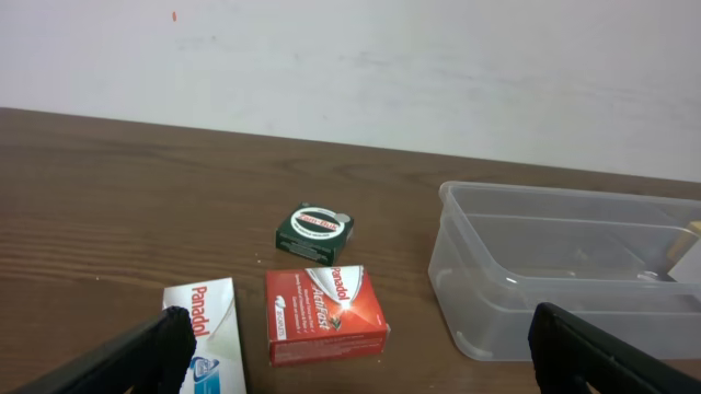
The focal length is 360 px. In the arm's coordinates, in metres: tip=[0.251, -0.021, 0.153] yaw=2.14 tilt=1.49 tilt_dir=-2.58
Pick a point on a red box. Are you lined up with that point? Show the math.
Red box: at (326, 324)
Going straight down, the gripper lands: below the image
Gap right in the image ≈ 0.004 m
Gap up in the image ≈ 0.112 m
Image right, in the arm's axes = (cos(yaw), sin(yaw)) = (cos(2.14), sin(2.14)) = (-0.539, 0.842)
Image up, in the arm's axes = (-sin(yaw), cos(yaw)) = (-0.842, -0.539)
Move = gap right × image right + gap up × image up = 0.004 × (-0.539, 0.842) + 0.112 × (-0.842, -0.539) = (-0.096, -0.057) m
New position = tip + move = (0.251, -0.021) + (-0.096, -0.057) = (0.155, -0.078) m
Distance to move = √((-0.096)² + (-0.057)²) = 0.112 m
Lined up (within 0.02 m)? 0.112 ≥ 0.02, so no
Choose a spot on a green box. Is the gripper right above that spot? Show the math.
Green box: at (314, 231)
Going straight down, the gripper lands: below the image
Gap right in the image ≈ -0.016 m
Gap up in the image ≈ 0.227 m
Image right, in the arm's axes = (cos(yaw), sin(yaw)) = (cos(2.14), sin(2.14)) = (-0.539, 0.842)
Image up, in the arm's axes = (-sin(yaw), cos(yaw)) = (-0.842, -0.539)
Move = gap right × image right + gap up × image up = -0.016 × (-0.539, 0.842) + 0.227 × (-0.842, -0.539) = (-0.183, -0.136) m
New position = tip + move = (0.251, -0.021) + (-0.183, -0.136) = (0.068, -0.157) m
Distance to move = √((-0.183)² + (-0.136)²) = 0.228 m
Lined up (within 0.02 m)? 0.228 ≥ 0.02, so no
